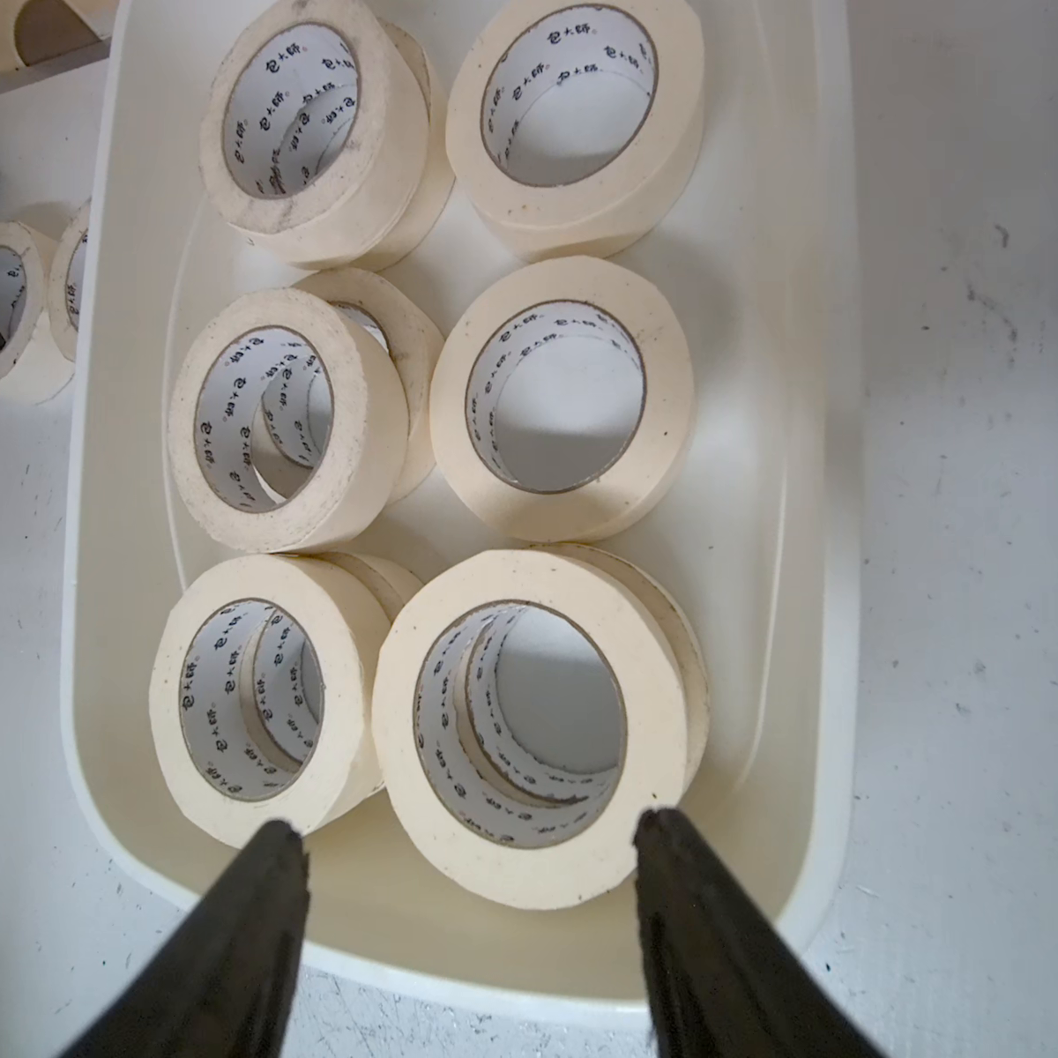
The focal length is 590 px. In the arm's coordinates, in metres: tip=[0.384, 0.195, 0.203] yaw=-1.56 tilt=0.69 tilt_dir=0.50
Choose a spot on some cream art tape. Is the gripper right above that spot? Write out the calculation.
Cream art tape: at (392, 724)
Spot straight below the gripper: (610, 694)
Offset right in the image ~ -0.074 m
Offset up in the image ~ -0.005 m
Image right, in the arm's axes = (cos(yaw), sin(yaw)) = (cos(-1.56), sin(-1.56)) = (0.011, -1.000)
Image up, in the arm's axes = (-sin(yaw), cos(yaw)) = (1.000, 0.011)
Move = offset right * image right + offset up * image up = -0.074 * (0.011, -1.000) + (-0.005) * (1.000, 0.011) = (-0.006, 0.074) m
New position = tip + move = (0.384, 0.195) + (-0.006, 0.074) = (0.378, 0.269) m
Length of the move = sqrt((-0.006)**2 + 0.074**2) = 0.074 m
Lined up (within 0.02 m)? 0.074 >= 0.02, so no
